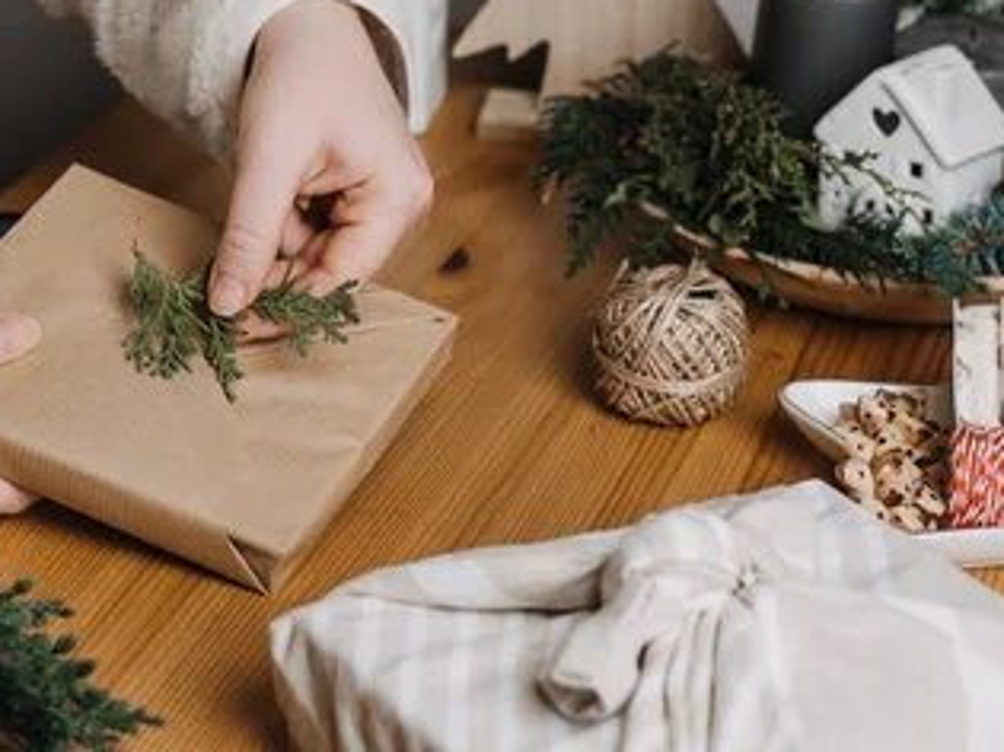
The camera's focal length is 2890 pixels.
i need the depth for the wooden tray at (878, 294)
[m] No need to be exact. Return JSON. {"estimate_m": 1.4}
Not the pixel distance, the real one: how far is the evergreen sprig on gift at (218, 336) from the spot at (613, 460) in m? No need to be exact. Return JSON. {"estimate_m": 0.2}
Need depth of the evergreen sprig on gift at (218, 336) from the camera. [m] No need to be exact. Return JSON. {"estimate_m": 1.3}
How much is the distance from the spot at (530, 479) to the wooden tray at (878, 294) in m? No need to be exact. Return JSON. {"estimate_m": 0.2}
